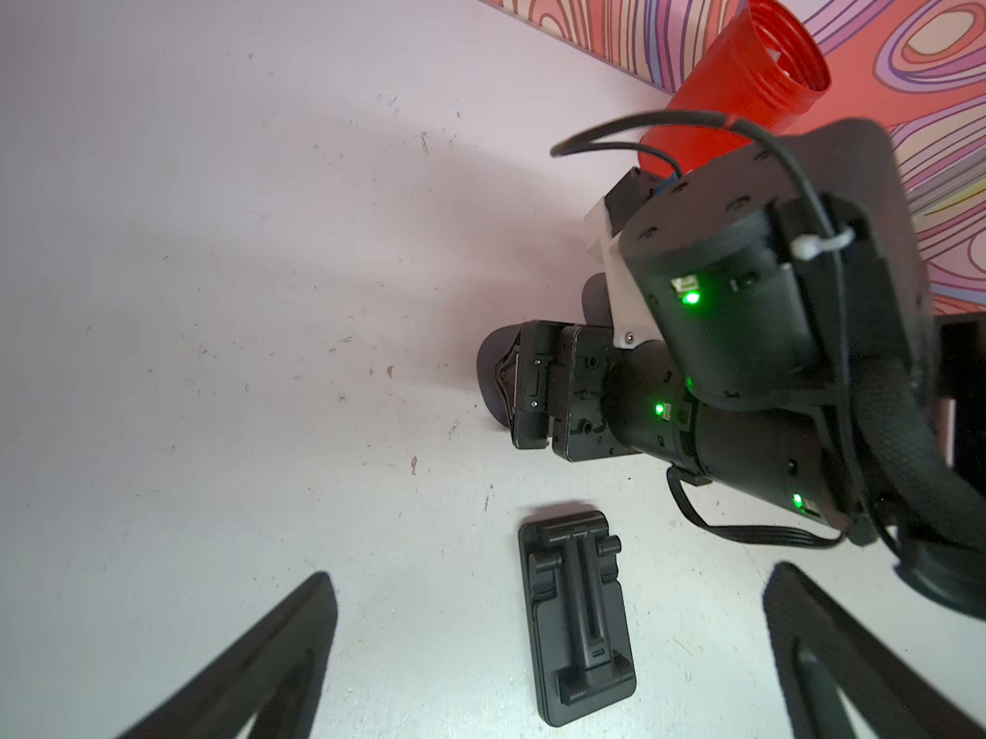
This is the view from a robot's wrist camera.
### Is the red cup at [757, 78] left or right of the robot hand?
right

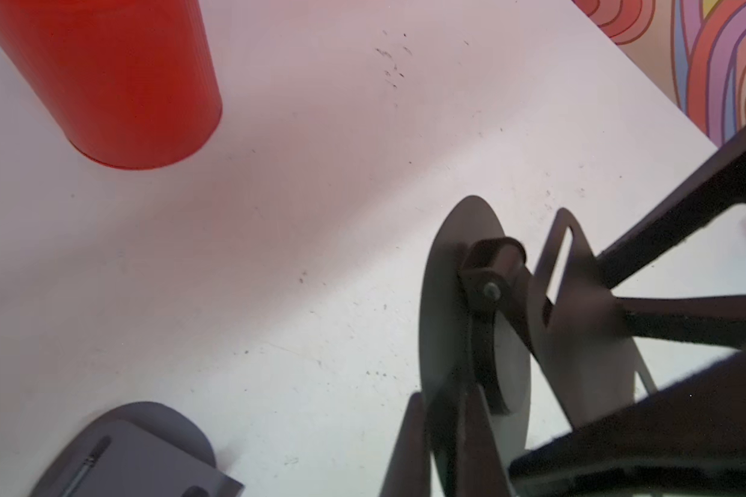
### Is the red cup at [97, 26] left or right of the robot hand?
left

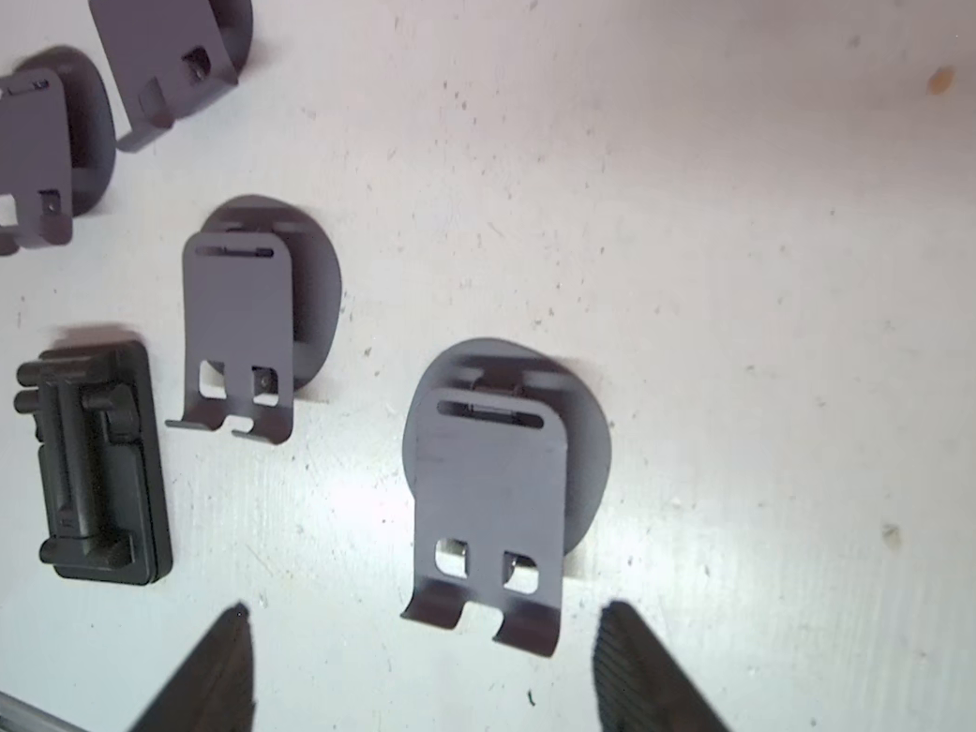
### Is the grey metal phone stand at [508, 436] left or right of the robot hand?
right

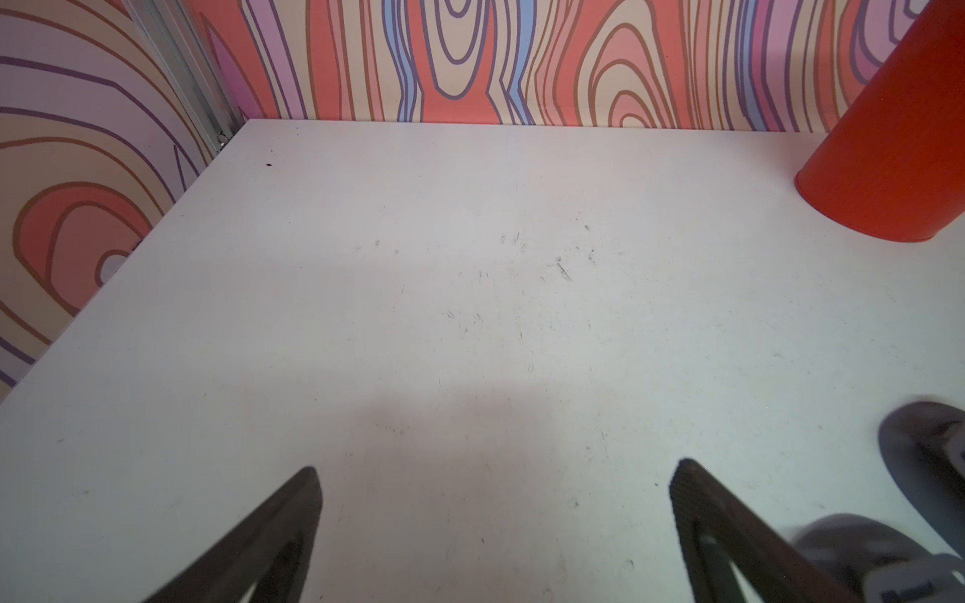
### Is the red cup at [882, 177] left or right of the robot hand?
right

